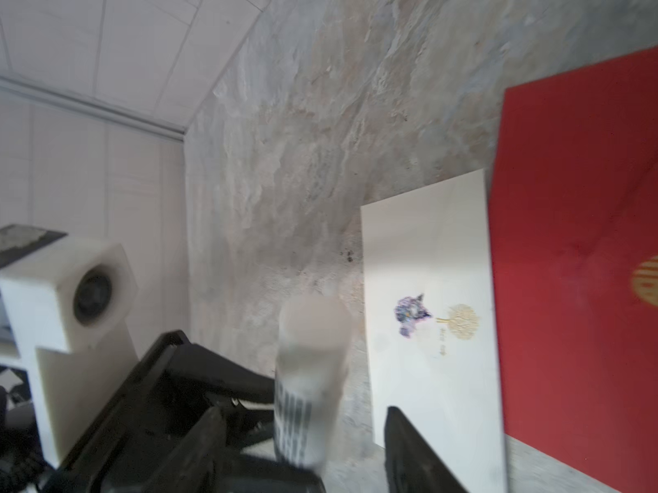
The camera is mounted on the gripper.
<question>Where does the red envelope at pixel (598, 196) sit, left or right, with respect to the gripper?</question>
<answer>The answer is right.</answer>
<question>What left-right and up-down translation of the end effector aligns it with the white glue stick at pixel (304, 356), leaving depth alone?</question>
<answer>You'd go 0.003 m right and 0.030 m up.</answer>
<question>How far into the scene is the white glue stick, counting from the camera?</question>
<answer>I'd say 0.079 m.</answer>
